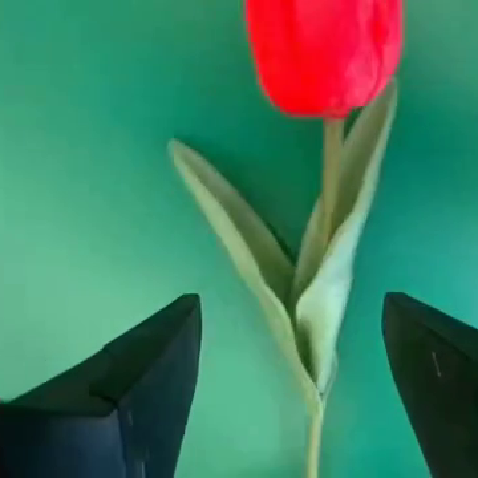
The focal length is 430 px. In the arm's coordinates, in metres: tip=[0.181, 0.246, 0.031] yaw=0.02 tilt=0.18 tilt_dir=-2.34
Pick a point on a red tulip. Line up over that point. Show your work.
Red tulip: at (324, 53)
Spot straight below the gripper: (301, 276)
Error right in the image ≈ 0.001 m
Error up in the image ≈ 0.060 m
Image right, in the arm's axes = (cos(yaw), sin(yaw)) = (cos(0.02), sin(0.02)) = (1.000, 0.020)
Image up, in the arm's axes = (-sin(yaw), cos(yaw)) = (-0.020, 1.000)
Move = error right × image right + error up × image up = 0.001 × (1.000, 0.020) + 0.060 × (-0.020, 1.000) = (0.000, 0.060) m
Goal = tip + move = (0.181, 0.246) + (0.000, 0.060) = (0.181, 0.306) m
Length of the move = √(0.000² + 0.060²) = 0.060 m
Lined up before the move (within 0.02 m)? 0.060 ≥ 0.02, so no
